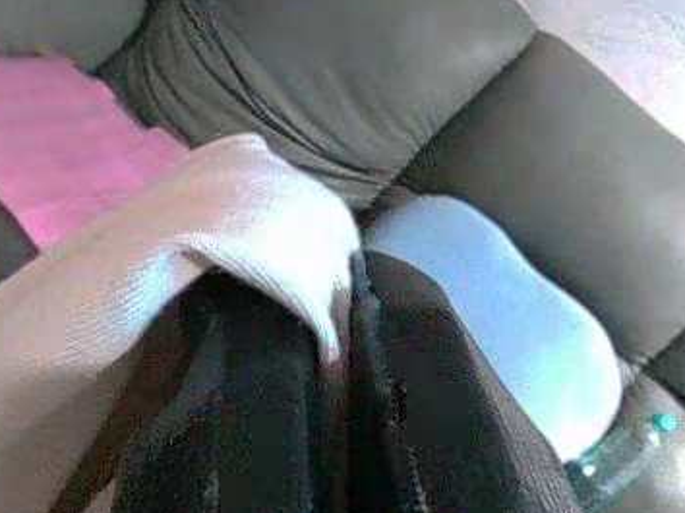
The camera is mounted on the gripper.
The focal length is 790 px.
Q1. depth from camera for the surface at [298, 130]
In metres, please.
A1. 1.264 m

Q2. Depth reading at the surface at [60, 450] in metres?
A2. 0.082 m

Q3. how far away is the surface at [64, 163] from the surface at [407, 364]
In metres, please.
A3. 0.909 m

